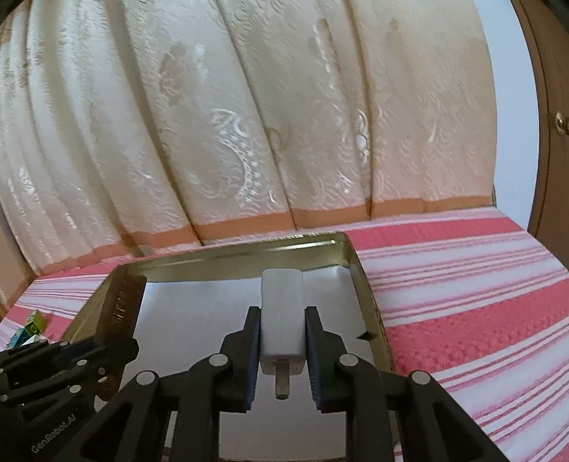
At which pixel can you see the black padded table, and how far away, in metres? I can't answer that: there isn't a black padded table in the photo.
Roughly how far is the surface at (145, 154) from the pink striped bedcover seen at (474, 279) in the actual scene? (in metres) About 0.44 meters.
